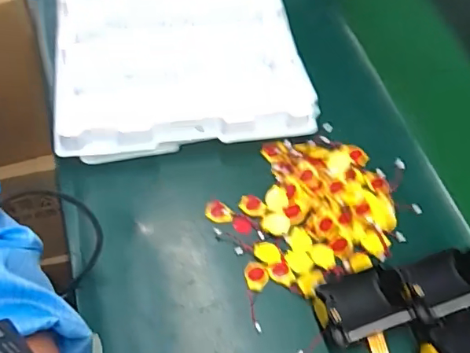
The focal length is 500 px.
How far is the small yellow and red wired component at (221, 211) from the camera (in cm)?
47.9
